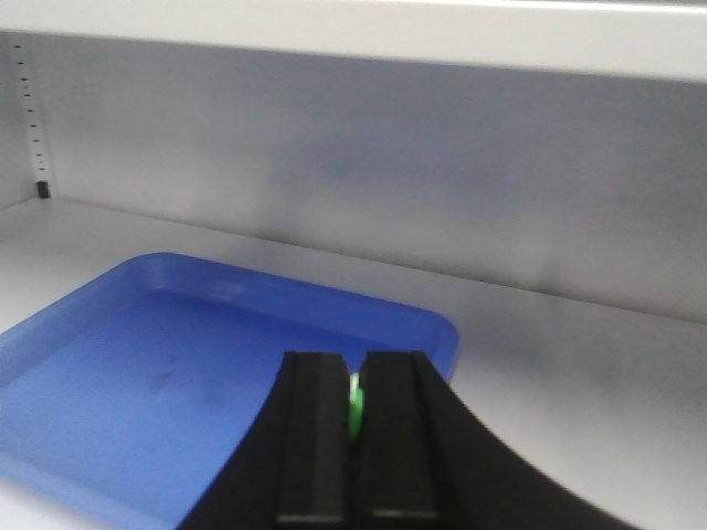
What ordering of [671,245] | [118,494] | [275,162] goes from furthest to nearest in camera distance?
[275,162] > [671,245] > [118,494]

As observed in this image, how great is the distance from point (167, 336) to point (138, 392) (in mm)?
72

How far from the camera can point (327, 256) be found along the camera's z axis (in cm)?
62.7

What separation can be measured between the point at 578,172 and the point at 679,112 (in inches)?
3.72

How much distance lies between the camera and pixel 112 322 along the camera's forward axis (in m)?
0.491

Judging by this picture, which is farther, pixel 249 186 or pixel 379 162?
pixel 249 186

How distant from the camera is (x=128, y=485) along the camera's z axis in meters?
0.336

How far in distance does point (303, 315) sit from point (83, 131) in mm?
422

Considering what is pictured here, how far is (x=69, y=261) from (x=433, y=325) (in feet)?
1.340

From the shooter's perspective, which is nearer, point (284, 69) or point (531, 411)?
point (531, 411)

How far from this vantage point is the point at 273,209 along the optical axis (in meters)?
0.657

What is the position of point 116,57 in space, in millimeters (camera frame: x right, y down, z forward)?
(-275, -224, 644)

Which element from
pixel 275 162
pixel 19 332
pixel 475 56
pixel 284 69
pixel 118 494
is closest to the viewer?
pixel 475 56

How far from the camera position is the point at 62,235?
65.9cm

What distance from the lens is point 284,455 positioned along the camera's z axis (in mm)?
82

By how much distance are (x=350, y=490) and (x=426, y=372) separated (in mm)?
35

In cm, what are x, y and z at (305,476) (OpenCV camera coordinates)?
(-0.7, 3.2, 7.8)

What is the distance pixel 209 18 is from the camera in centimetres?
19.2

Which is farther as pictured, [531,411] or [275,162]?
[275,162]

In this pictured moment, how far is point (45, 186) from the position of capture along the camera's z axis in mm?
759

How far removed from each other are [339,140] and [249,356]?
0.260m

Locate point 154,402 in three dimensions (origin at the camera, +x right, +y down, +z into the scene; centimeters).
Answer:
(-14.4, 11.2, 40.0)

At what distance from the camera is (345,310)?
1.587 feet
